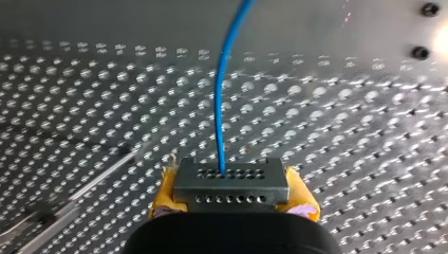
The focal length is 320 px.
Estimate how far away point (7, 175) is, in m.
0.39
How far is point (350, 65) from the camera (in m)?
0.25
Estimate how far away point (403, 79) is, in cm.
24.4
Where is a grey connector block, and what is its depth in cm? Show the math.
Position in the image: (247, 189)
Edges: (174, 185), (286, 185)
Span in pixels = 286 − 174 = 112 px
True span ≈ 4.0 cm
Distance from the camera = focal length × true span / span in pixels = 320 × 4.0 / 112 = 11.4 cm
